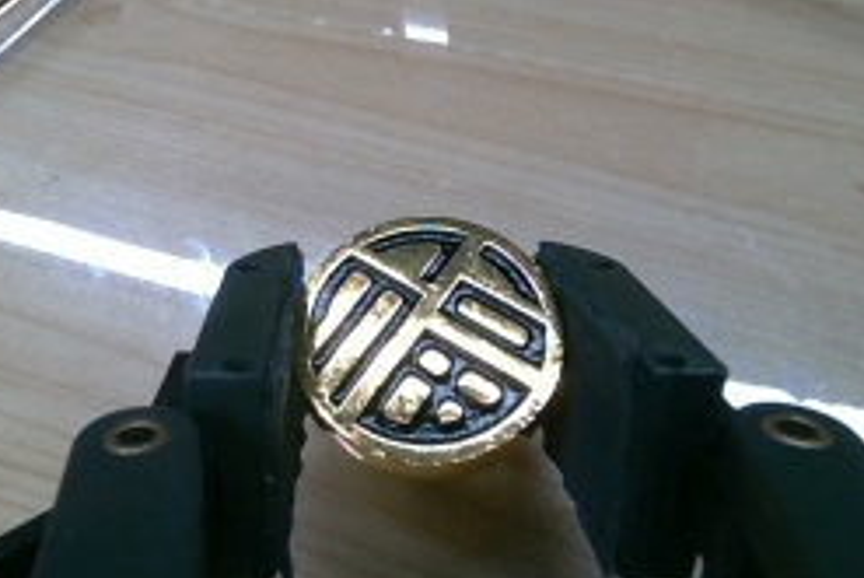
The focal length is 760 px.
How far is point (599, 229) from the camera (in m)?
0.136
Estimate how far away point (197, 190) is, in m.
0.146
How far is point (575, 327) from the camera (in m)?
0.082
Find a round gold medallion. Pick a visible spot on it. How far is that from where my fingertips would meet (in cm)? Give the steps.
Where the fingertips would meet: at (412, 292), depth ≈ 11.2 cm
Round gold medallion: at (432, 348), depth ≈ 8.2 cm
Forward = object depth − fingertip depth = 8.2 − 11.2 = -3.0 cm
Right of the fingertips ≈ 0.0 cm
Down from the fingertips ≈ 0.4 cm
Straight-line distance = √(forward² + right² + down²) = √((-3.0)² + 0.0² + 0.4²) = 3.0 cm
